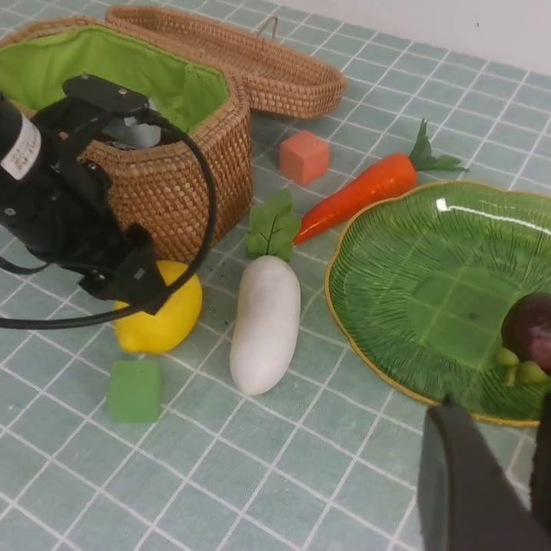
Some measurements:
Question: I'm about to grab the salmon-pink cube at (302,148). How wide is it in millimeters? Say it as you would aloud.
Answer: fifty-four millimetres

Question: I'm about to grab the complete green cube at (135,376). How wide is it in millimeters? Say it as you would aloud.
Answer: thirty-nine millimetres

Question: The salmon-pink cube at (302,148) and the complete green cube at (135,376): which one is nearer to the camera?
Answer: the complete green cube

Question: What's the distance to the mangosteen at (547,327) from the camera position in millimeters? Say it as you would aloud.
Answer: five hundred nine millimetres

